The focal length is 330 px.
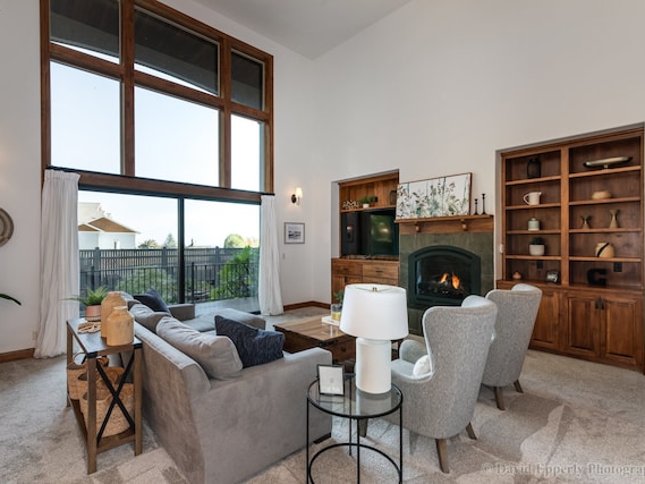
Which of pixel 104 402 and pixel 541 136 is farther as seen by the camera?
pixel 541 136

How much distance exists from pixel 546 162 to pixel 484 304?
11.5ft

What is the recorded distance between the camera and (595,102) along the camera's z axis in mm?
3940

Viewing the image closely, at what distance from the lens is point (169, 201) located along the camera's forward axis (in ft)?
17.2

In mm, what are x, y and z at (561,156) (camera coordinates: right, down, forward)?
(3012, -1074, 4288)

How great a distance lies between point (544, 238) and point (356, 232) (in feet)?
10.4

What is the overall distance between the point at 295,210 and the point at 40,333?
4.51 m

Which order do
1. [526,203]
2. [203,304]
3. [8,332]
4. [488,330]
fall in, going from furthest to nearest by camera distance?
[203,304] > [526,203] > [8,332] > [488,330]

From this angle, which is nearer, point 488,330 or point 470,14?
point 488,330

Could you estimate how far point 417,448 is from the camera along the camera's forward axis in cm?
228

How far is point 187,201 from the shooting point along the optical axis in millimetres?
5438

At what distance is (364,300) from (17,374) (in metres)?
4.00

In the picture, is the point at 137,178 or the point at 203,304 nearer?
the point at 137,178

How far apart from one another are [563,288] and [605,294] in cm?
38

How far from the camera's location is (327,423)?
7.70 feet

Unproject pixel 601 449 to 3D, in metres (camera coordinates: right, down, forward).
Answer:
(1.88, 1.40, 2.30)

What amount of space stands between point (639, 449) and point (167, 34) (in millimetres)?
7342

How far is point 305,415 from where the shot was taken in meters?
2.19

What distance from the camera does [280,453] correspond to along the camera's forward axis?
2083mm

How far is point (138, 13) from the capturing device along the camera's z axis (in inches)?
196

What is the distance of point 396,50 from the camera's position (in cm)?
583

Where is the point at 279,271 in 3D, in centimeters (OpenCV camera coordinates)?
(-87, 59, 655)

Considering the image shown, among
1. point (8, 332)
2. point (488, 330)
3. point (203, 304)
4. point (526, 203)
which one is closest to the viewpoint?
point (488, 330)
